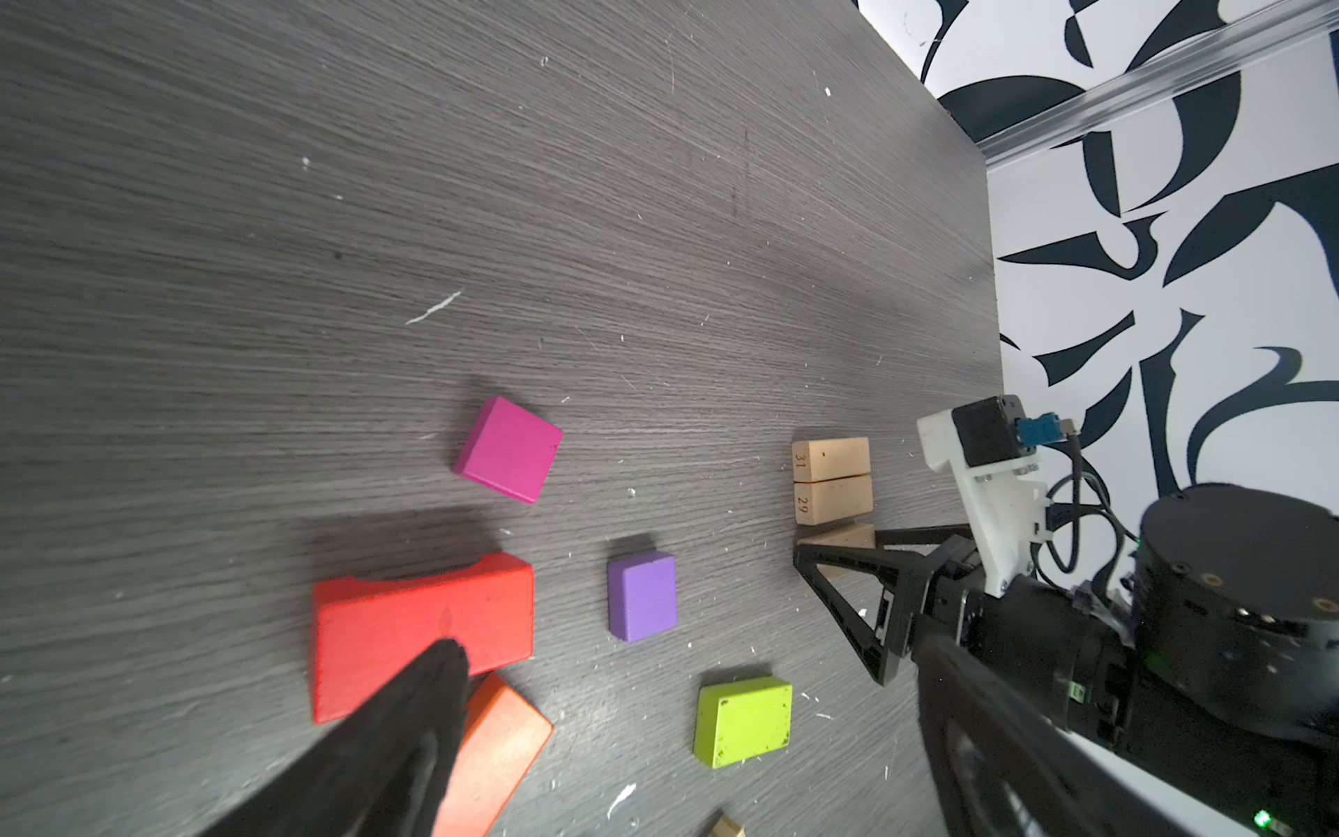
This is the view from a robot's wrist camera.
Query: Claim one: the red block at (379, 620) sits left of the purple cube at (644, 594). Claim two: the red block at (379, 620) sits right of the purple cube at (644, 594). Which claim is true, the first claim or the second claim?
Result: The first claim
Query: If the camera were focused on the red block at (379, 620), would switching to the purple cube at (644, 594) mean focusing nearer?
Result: No
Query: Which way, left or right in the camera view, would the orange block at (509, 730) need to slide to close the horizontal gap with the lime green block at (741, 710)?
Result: Right
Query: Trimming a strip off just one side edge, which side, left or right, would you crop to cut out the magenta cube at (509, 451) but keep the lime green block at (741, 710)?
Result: Left
